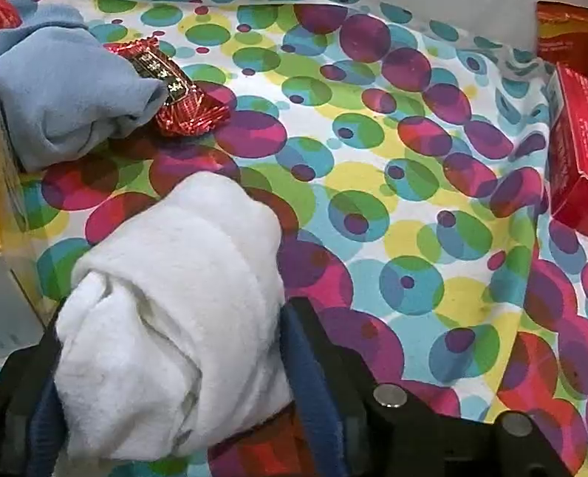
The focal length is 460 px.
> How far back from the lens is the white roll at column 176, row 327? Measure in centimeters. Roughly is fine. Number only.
9
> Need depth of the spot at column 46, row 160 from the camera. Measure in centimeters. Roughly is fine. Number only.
14
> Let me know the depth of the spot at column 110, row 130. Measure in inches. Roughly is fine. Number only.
6
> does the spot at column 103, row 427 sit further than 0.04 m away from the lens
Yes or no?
Yes
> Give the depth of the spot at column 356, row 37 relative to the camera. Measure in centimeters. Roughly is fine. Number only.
23
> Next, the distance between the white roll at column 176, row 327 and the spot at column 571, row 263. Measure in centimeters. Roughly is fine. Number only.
17
